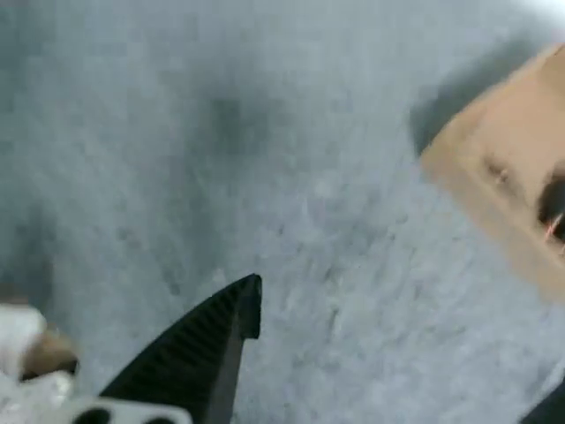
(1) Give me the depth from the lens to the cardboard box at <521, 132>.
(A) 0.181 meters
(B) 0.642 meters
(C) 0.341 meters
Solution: C
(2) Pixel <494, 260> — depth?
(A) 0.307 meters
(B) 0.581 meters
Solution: A
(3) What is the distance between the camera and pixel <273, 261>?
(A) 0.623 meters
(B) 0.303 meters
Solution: B
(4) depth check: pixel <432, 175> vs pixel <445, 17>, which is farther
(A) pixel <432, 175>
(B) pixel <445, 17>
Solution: B
